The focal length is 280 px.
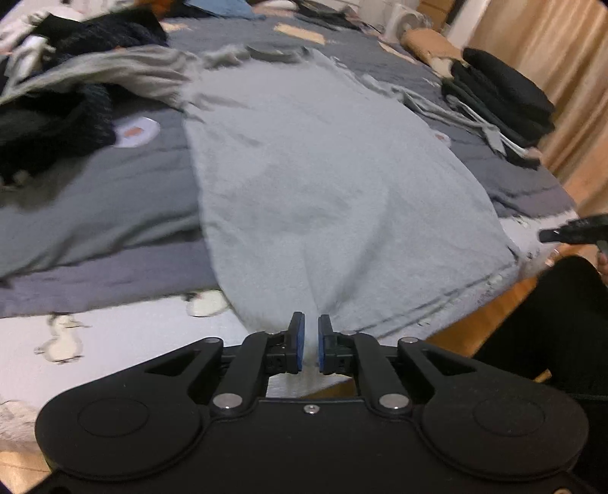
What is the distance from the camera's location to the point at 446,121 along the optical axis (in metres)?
0.608

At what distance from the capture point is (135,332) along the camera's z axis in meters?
0.198

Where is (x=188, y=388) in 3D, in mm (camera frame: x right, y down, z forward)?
(-32, 36, 63)

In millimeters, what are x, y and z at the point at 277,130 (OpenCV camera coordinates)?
(-47, -157, 351)

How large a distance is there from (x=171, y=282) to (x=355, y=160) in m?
0.267

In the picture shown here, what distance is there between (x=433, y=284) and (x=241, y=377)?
0.933 ft

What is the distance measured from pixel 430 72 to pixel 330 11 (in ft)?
3.034

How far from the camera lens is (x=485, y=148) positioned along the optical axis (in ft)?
1.948

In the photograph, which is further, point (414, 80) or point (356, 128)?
point (414, 80)

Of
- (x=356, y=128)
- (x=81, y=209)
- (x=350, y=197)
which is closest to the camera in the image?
(x=81, y=209)

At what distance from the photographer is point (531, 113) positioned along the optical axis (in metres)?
0.551

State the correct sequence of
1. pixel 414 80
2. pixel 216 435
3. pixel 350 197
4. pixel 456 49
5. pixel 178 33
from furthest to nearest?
pixel 456 49 → pixel 414 80 → pixel 178 33 → pixel 350 197 → pixel 216 435

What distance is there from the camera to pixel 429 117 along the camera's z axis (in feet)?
1.972

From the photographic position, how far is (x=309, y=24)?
1044 millimetres

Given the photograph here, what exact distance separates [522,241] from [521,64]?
1538 millimetres

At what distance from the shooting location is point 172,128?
12.11 inches

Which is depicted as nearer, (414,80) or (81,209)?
(81,209)

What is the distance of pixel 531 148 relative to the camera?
2.068 feet

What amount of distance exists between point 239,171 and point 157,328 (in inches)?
6.84

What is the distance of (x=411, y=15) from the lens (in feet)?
4.697

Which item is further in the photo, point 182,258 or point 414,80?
point 414,80

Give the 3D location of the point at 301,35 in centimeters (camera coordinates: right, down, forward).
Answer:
(-4.2, -79.9, 83.8)

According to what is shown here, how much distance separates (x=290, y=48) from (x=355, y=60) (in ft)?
0.698
